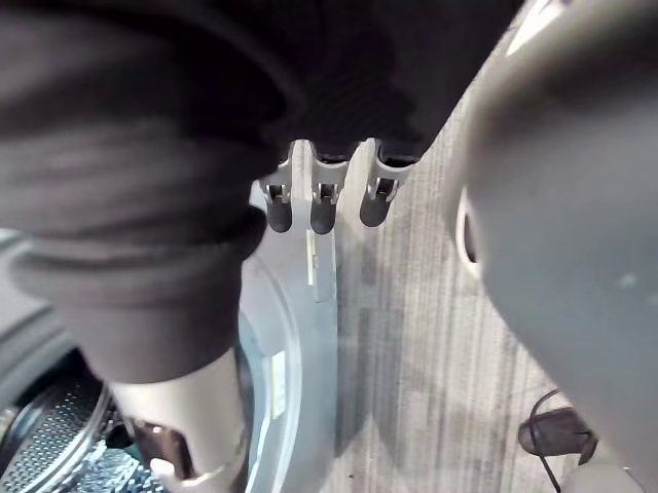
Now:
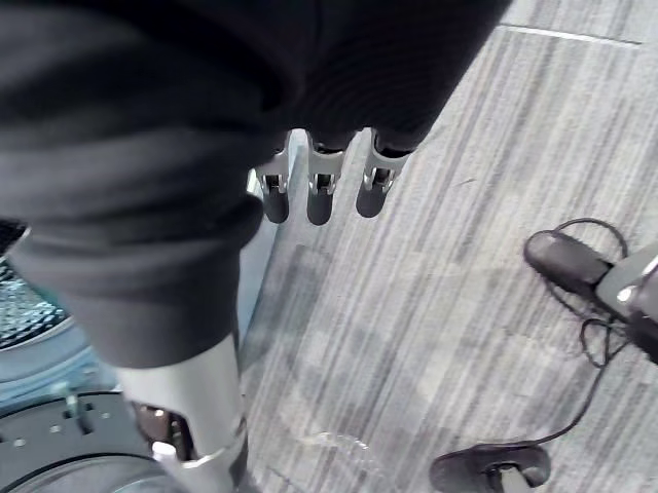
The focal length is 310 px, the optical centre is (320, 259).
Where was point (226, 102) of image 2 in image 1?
on the gripper
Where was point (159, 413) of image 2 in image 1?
on the gripper
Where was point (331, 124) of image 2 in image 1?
on the gripper
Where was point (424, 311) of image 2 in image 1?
[514, 343]
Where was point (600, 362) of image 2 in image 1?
out of view
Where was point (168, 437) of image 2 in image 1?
on the gripper
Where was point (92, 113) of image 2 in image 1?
on the gripper
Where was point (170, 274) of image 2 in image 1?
on the gripper
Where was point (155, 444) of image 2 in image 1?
on the gripper
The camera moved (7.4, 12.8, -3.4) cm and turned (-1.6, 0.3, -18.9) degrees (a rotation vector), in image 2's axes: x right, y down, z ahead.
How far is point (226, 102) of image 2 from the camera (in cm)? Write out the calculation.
Same point in image 1: it moves with the camera, so can't triangulate
Depth ≈ 4.5 cm
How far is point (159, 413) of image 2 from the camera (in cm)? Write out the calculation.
Same point in image 1: it moves with the camera, so can't triangulate
Depth ≈ 6.3 cm
